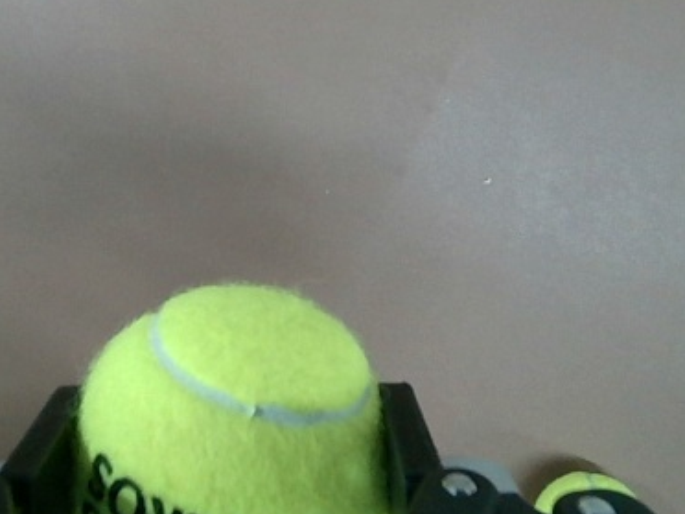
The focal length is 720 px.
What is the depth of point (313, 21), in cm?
49.3
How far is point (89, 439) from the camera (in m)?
0.128
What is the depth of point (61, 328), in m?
0.520
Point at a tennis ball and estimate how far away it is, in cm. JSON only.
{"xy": [232, 478], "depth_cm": 11.5}
